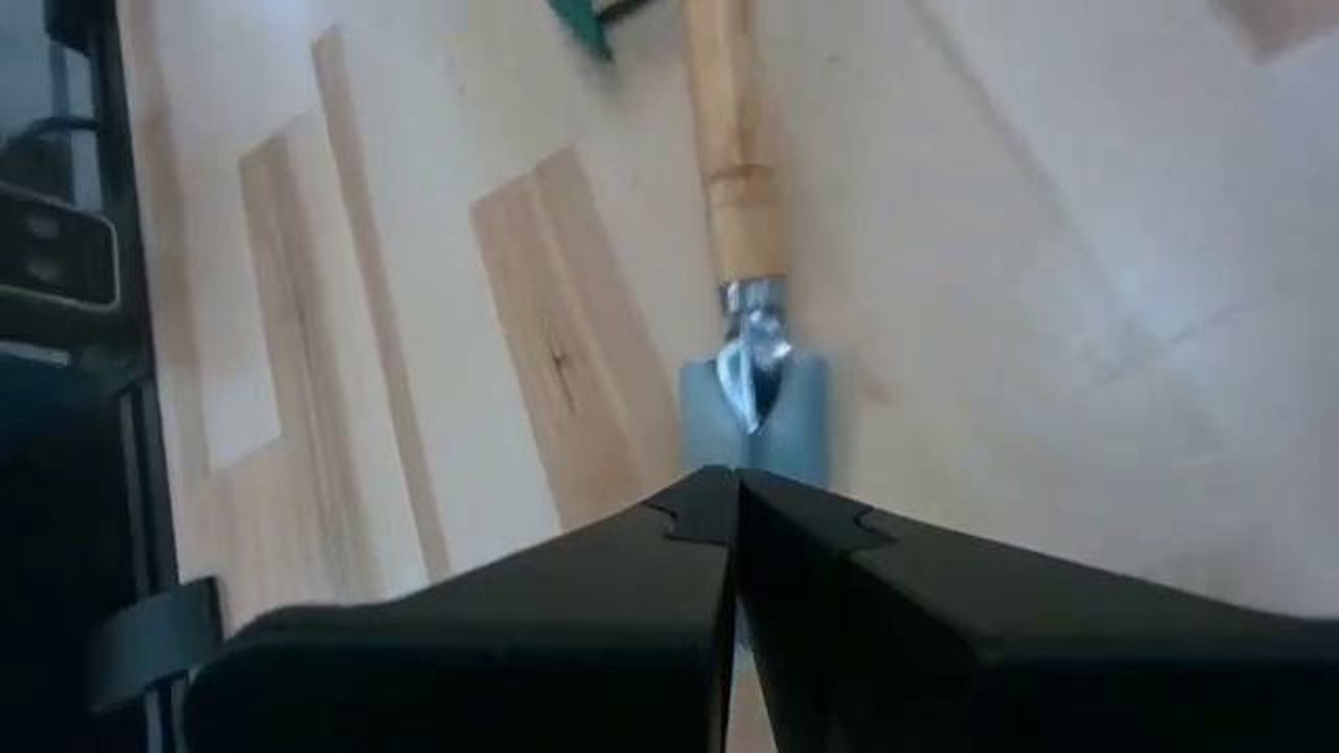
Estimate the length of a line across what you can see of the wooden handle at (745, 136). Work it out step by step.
Physical size ≈ 1.8 cm
Edges: (698, 142), (772, 133)
Size in the image = sqrt((772 - 698)^2 + (142 - 133)^2) = 75 px
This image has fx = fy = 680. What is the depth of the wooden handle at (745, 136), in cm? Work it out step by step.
Distance = focal length * physical size / size in the image = 680 * 1.8 / 75 = 16.3 cm
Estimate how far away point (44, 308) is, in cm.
22.8
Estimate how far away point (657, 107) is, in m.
0.176
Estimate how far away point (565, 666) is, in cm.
3.4
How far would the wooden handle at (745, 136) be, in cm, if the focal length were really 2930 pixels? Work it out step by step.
Distance = focal length * physical size / size in the image = 2930 * 1.8 / 75 = 70.3 cm
